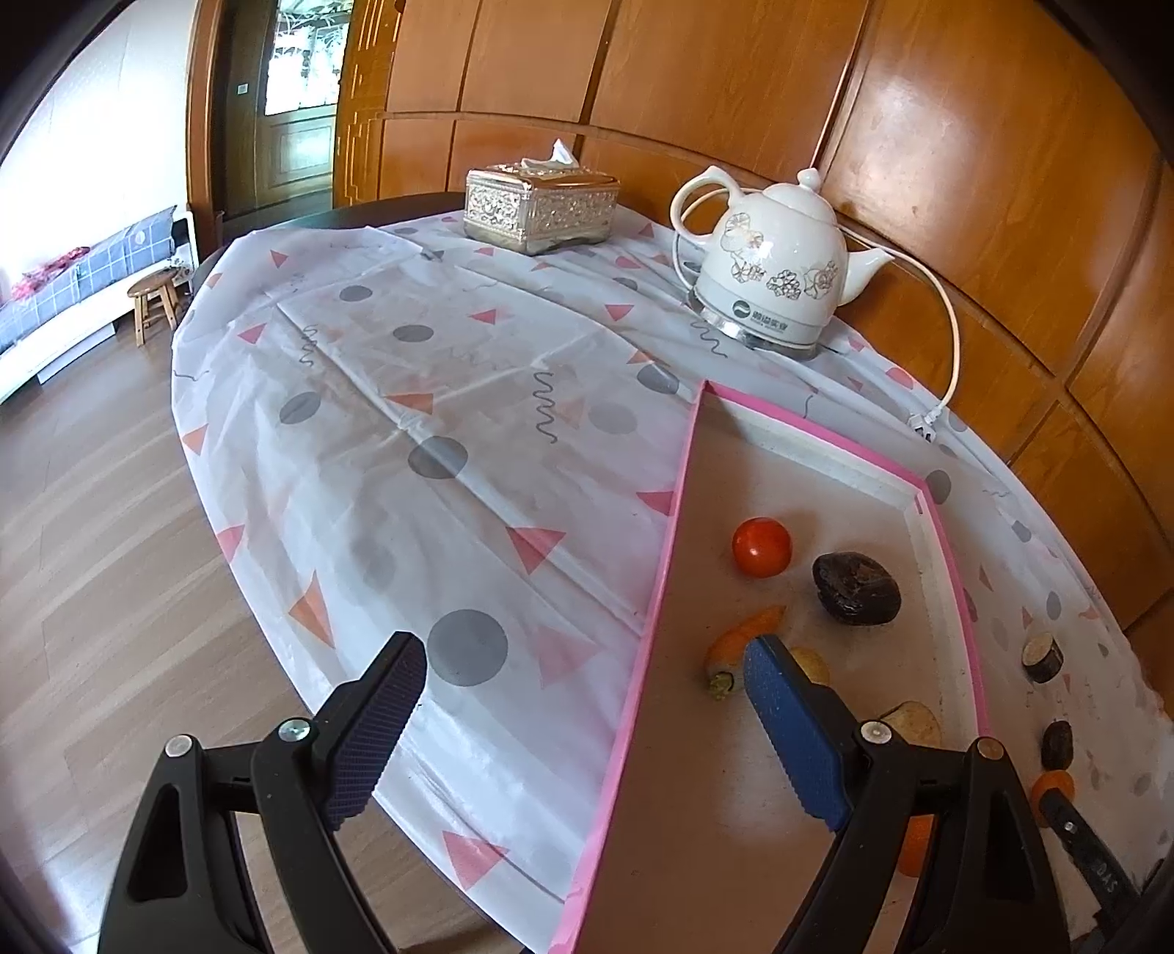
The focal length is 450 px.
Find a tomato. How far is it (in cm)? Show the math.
Position in the image: (762, 547)
Opposite edges: (761, 516), (761, 579)
Apparent size = 579 - 516 = 63 px
Real size ≈ 2.9 cm
Depth = focal length * real size / apparent size = 450 * 2.9 / 63 = 20.7 cm
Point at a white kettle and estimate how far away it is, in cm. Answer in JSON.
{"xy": [774, 271], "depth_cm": 34.3}
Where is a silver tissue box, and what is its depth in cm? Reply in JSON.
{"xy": [541, 205], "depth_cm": 41.3}
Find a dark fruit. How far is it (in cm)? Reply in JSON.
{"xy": [856, 589], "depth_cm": 17.8}
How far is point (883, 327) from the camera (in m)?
0.422
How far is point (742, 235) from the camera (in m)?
0.347
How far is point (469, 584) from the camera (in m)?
0.176
